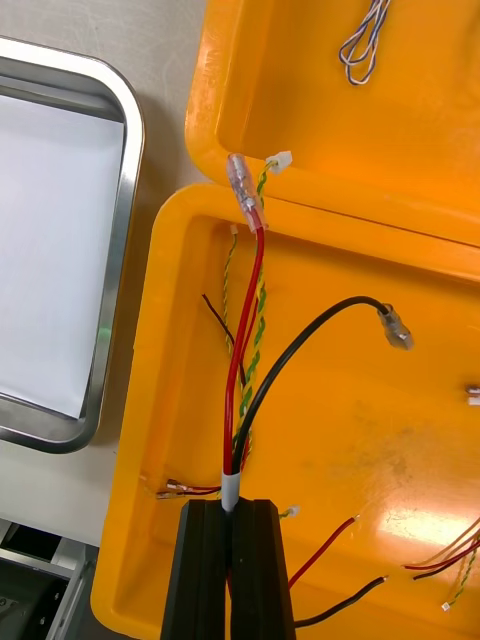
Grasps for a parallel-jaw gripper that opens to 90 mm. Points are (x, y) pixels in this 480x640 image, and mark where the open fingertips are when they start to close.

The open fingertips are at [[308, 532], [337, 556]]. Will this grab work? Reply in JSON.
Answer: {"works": true}

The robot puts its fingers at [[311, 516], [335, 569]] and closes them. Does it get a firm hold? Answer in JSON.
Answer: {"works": false, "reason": "slips"}

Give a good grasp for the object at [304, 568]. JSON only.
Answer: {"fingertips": [[310, 534], [335, 553]]}

